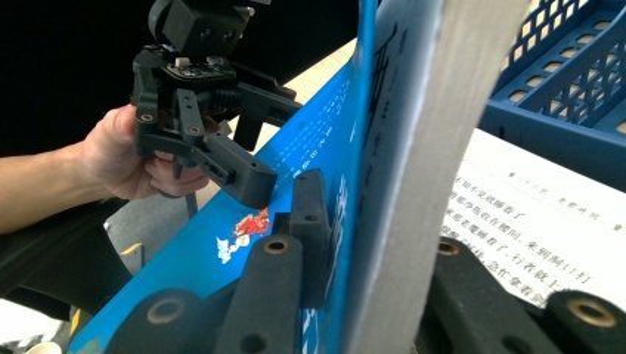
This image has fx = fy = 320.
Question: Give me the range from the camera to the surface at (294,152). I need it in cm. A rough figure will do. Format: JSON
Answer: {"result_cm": 17}

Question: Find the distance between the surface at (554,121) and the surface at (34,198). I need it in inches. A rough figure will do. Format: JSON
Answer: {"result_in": 15}

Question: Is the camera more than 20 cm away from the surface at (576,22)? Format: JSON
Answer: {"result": true}

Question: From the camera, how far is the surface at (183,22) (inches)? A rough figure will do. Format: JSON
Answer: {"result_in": 8}

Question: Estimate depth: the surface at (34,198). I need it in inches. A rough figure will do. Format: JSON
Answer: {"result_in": 11}

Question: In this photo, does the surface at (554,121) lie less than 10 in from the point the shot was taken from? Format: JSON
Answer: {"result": true}

